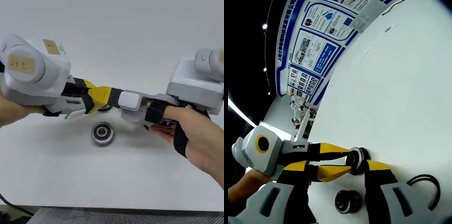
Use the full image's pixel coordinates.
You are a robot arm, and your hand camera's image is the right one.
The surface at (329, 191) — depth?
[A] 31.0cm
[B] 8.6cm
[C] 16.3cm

[C] 16.3cm

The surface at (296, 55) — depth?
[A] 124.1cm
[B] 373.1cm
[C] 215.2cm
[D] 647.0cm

[C] 215.2cm

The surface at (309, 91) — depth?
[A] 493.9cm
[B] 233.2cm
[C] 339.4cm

[C] 339.4cm

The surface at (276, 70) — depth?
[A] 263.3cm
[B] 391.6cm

[A] 263.3cm

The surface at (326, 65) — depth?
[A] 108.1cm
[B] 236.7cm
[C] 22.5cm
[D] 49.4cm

[B] 236.7cm

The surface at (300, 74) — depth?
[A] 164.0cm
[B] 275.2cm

[B] 275.2cm

